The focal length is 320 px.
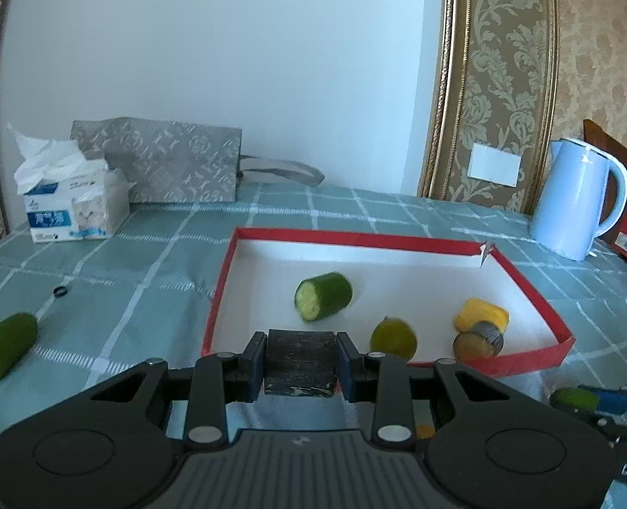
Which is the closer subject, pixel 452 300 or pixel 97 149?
pixel 452 300

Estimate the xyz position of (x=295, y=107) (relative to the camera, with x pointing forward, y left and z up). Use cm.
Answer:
(71.8, 4.2, 35.2)

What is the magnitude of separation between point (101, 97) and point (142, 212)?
487 mm

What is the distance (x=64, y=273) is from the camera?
0.270 meters

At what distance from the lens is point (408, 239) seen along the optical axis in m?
0.368

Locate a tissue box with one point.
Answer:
(73, 210)

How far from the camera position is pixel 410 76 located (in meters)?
0.707

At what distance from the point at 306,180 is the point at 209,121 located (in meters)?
0.309

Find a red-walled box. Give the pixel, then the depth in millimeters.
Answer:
(519, 359), 206 millimeters

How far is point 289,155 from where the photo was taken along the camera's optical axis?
77.0 cm

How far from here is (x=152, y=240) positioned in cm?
36.3

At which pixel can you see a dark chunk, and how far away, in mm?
(478, 341), 216 mm

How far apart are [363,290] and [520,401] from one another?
252mm

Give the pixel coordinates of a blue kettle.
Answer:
(575, 198)

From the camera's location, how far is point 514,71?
625mm

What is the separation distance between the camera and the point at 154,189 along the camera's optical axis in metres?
0.443

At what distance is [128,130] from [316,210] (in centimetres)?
32.9

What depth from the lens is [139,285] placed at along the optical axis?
0.277 metres

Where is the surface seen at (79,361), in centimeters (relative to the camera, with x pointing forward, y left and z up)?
(18.3, 17.3, -7.9)

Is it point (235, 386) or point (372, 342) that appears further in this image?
point (372, 342)

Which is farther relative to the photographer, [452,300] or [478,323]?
[452,300]

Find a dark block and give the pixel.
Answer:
[300, 361]
